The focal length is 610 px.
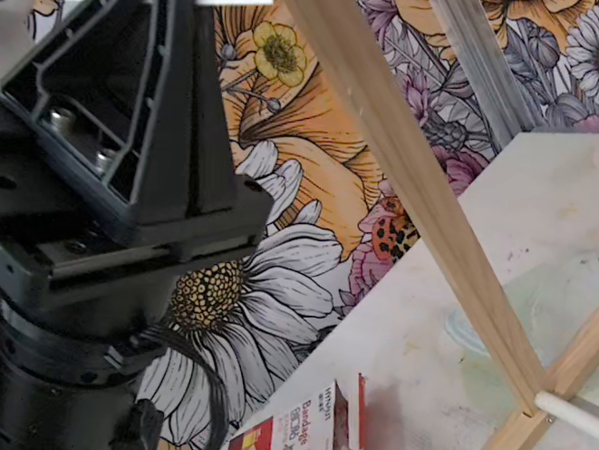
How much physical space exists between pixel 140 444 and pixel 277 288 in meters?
0.471

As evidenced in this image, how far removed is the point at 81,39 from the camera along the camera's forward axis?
0.760ft

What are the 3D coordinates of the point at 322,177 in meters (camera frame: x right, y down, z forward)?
(0.034, -0.049, 0.766)

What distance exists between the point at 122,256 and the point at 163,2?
0.243 feet

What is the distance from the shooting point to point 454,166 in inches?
32.87

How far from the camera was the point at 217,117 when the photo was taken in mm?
231

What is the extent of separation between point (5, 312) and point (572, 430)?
1.165 feet

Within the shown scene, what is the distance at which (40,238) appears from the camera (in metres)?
0.223

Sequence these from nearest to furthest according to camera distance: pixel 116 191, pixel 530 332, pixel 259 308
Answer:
pixel 116 191
pixel 530 332
pixel 259 308

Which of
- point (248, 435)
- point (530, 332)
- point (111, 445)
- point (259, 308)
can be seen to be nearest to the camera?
point (111, 445)

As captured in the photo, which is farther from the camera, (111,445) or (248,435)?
(248,435)

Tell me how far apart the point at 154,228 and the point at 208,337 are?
53.0cm

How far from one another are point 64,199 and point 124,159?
0.083ft

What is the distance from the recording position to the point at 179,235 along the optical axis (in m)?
0.228

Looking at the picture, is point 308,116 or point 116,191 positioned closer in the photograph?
point 116,191

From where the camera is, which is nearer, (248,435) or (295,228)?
(248,435)

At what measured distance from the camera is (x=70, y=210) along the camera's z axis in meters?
0.226

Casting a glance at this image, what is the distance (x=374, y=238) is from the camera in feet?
2.620

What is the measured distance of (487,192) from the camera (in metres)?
0.745

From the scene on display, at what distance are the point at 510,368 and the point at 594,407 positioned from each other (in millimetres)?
71

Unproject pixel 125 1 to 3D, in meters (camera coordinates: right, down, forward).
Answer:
(-0.048, -0.061, 0.225)

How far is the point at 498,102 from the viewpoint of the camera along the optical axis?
2.727 feet

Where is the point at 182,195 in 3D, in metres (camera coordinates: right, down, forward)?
(-0.035, -0.007, 0.225)
